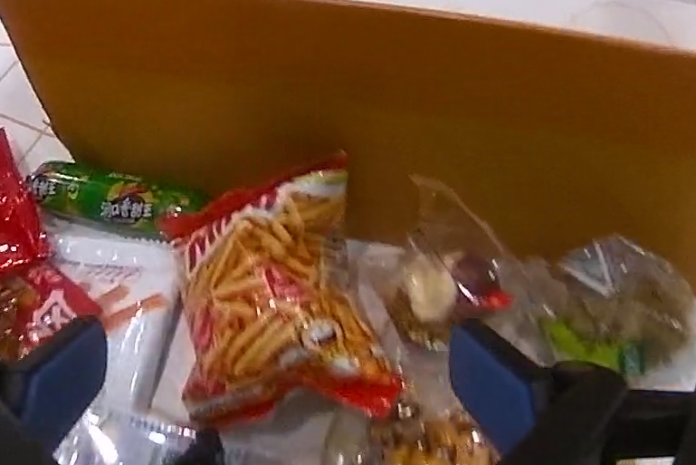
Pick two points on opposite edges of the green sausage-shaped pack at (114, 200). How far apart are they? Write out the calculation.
Actual span ≈ 2.3 cm
Edges: (108, 229), (121, 174)
Span in the image = √((121 - 108)² + (229 - 174)²) = 57 px
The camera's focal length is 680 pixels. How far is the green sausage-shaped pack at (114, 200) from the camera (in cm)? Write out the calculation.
Distance = focal length × actual span / span in the image = 680 × 2.3 / 57 = 27.4 cm
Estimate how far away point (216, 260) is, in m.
0.21
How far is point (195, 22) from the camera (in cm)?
19.9
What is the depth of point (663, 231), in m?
0.20
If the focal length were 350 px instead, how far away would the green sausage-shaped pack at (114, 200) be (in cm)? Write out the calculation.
Distance = focal length × actual span / span in the image = 350 × 2.3 / 57 = 14.1 cm
